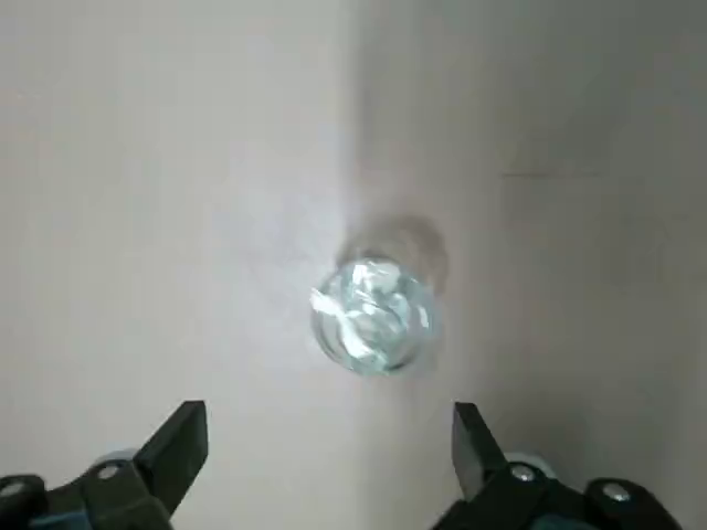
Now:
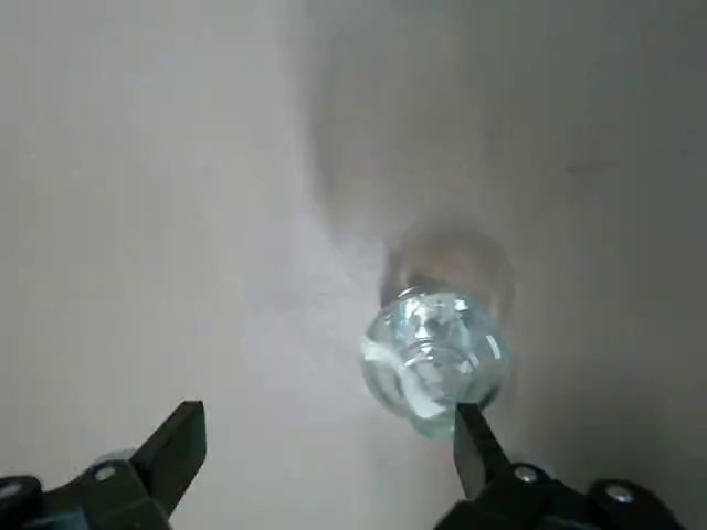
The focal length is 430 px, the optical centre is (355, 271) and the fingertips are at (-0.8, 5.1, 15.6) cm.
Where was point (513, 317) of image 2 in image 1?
[445, 294]
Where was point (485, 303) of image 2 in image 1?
[422, 280]
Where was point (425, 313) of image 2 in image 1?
[371, 278]
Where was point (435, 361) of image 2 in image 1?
[372, 317]
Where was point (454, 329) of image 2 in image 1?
[393, 295]
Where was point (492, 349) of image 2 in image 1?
[421, 317]
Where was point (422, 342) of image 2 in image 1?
[364, 301]
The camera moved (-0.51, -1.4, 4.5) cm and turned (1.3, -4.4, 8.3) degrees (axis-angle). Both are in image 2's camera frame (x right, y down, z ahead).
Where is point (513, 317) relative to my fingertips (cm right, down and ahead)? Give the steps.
Match in image 1: (445, 294)
Lens distortion: small
Corrected for the turn = (445, 294) rotated by (-1.3, 4.4, -8.3) degrees = (483, 288)
Parallax in x = 483 - 513 = -30 px
Pixels from centre = 483 - 355 = 128 px
Depth = (focal length * move right - pixels from centre * move ahead) / parallax = (430 * (-0.51) - 128 * 4.5) / (-30) = (-219.3 - 576) / (-30) = -795.3 / (-30) = 26.5 cm
Right of the camera = (x - centre x) * depth / focal length = (513 - 355) * 26.5 / 430 = 9.7 cm
Down from the camera = (y - centre y) * depth / focal length = (317 - 271) * 26.5 / 430 = 2.8 cm
Offset = (right, down, depth) - fingertips = (9.7, 2.8, 26.5) - (-0.8, 5.1, 15.6) = (10.5, -2.3, 10.9) cm
If I closed now, would that point be between the fingertips? no
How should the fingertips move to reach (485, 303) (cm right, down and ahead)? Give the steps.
Match in image 1: (422, 280)
Lens distortion: small
Corrected for the turn = (422, 280) rotated by (-1.3, 4.4, -8.3) degrees = (458, 278)
Parallax in x = 458 - 485 = -27 px
Pixels from centre = 458 - 355 = 103 px
Depth = (focal length * move right - pixels from centre * move ahead) / parallax = (430 * (-0.51) - 103 * 4.5) / (-27) = (-219.3 - 463.5) / (-27) = -682.8 / (-27) = 25.3 cm
Right of the camera = (x - centre x) * depth / focal length = (485 - 355) * 25.3 / 430 = 7.6 cm
Down from the camera = (y - centre y) * depth / focal length = (303 - 271) * 25.3 / 430 = 1.9 cm
Offset = (right, down, depth) - fingertips = (7.6, 1.9, 25.3) - (-0.8, 5.1, 15.6) = (8.4, -3.2, 9.7) cm
If I closed now, would that point be between the fingertips? no
